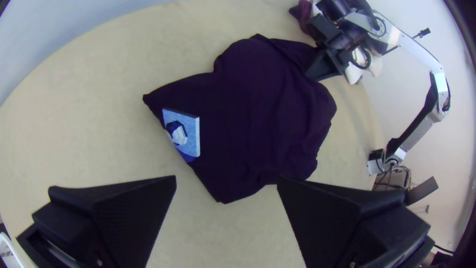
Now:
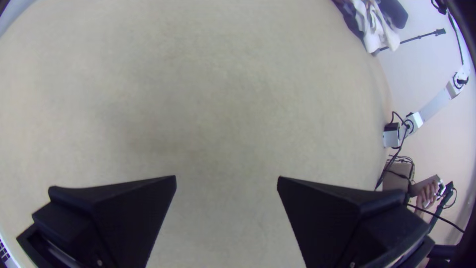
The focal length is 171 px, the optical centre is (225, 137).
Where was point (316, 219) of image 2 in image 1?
on the gripper
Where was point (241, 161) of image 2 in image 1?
[226, 232]
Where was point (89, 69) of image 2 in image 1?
[101, 177]
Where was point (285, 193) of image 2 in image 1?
on the gripper
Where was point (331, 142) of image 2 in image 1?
hidden
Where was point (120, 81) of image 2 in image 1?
hidden
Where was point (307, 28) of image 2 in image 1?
hidden
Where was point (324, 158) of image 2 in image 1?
hidden
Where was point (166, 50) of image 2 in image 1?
[158, 159]
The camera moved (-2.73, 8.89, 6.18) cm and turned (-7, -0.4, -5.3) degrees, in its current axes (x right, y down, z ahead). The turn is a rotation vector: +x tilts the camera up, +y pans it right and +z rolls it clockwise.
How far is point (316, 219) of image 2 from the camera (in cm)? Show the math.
In image 1: it moves with the camera, so can't triangulate
Depth: about 6.4 cm
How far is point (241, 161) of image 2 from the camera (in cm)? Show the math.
In image 1: (226, 232)
Lens distortion: too large to triangulate
Depth: about 18.7 cm
